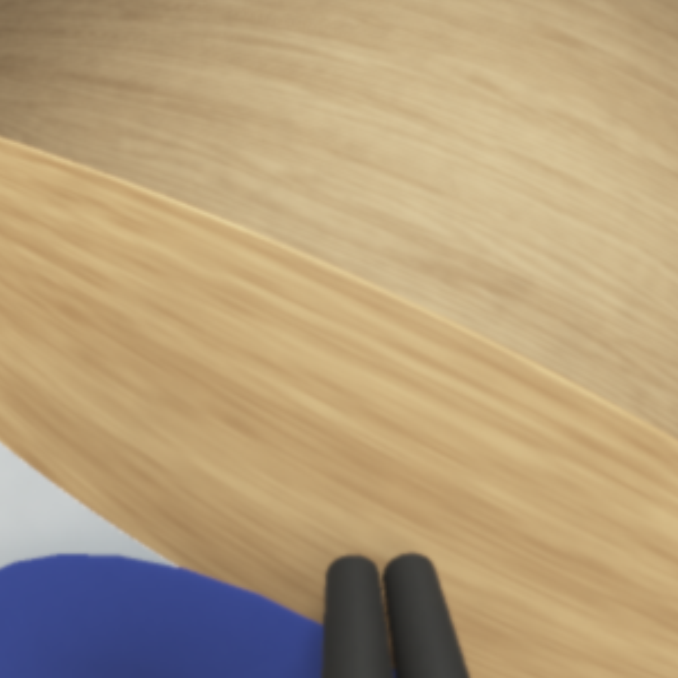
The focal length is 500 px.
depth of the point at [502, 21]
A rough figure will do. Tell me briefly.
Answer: Approximately 1.09 meters.
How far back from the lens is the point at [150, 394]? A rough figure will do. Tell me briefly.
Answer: Its depth is about 0.14 meters.
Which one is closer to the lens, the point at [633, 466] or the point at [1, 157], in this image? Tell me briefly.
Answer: The point at [633, 466], it seems.
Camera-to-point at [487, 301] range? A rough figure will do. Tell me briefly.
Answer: 0.86 meters, roughly.
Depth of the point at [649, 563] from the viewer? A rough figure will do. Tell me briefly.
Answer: I'd estimate 0.11 meters.
